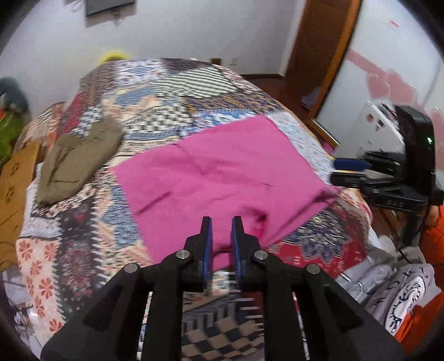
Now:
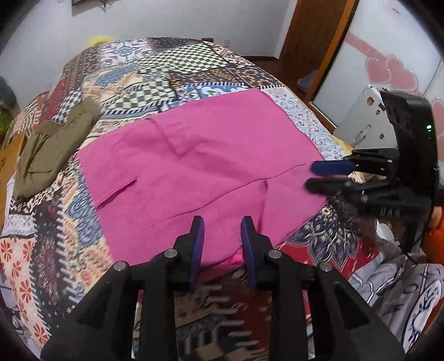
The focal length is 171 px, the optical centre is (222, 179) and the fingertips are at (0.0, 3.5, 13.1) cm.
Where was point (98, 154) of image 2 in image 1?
[134, 172]
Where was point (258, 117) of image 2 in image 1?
[263, 143]
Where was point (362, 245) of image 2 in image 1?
[349, 248]
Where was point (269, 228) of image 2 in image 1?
[271, 231]
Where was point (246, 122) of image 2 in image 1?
[253, 148]
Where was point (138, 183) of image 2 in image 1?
[172, 197]
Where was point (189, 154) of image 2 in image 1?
[211, 172]
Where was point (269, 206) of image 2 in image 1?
[271, 214]
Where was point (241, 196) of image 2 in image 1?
[251, 206]
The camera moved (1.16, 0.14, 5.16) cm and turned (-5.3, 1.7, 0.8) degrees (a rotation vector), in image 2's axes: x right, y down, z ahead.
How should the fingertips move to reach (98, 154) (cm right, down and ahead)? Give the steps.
Match in image 1: (134, 172)
Lens distortion: too large to triangulate
Depth ≈ 15.0 cm
Right of the camera ≈ -13.6 cm
Down from the camera ≈ -2.7 cm
From the fingertips = (right, down, depth) − fingertips = (-13.6, -2.7, 15.0) − (0.0, 3.5, 13.1) = (-13.6, -6.2, 1.9) cm
Between the fingers? no
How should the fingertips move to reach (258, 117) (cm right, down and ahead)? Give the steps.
Match in image 1: (263, 143)
Lens distortion: small
With the camera's turn undone = (263, 143) rotated by (5.3, -1.7, -0.8) degrees = (258, 126)
Parallax in y = 126 − 117 = 9 px, too small to triangulate
Depth ≈ 26.5 cm
Right of the camera ≈ 5.9 cm
Down from the camera ≈ -10.1 cm
From the fingertips = (right, down, depth) − fingertips = (5.9, -10.1, 26.5) − (0.0, 3.5, 13.1) = (5.9, -13.6, 13.4) cm
Between the fingers? no
